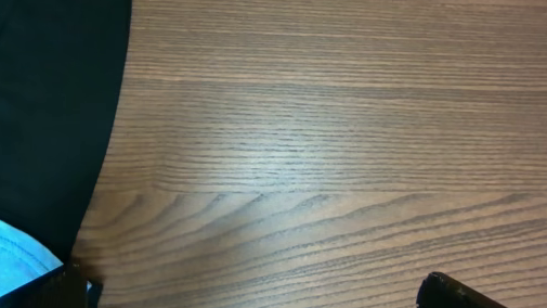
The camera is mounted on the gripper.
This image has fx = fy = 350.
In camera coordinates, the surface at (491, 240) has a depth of 0.316 m.
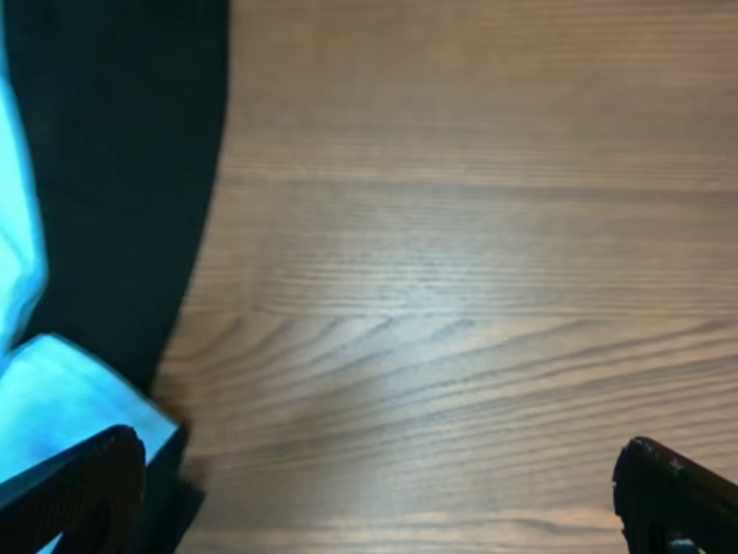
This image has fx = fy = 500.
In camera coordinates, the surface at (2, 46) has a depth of 0.281 m.
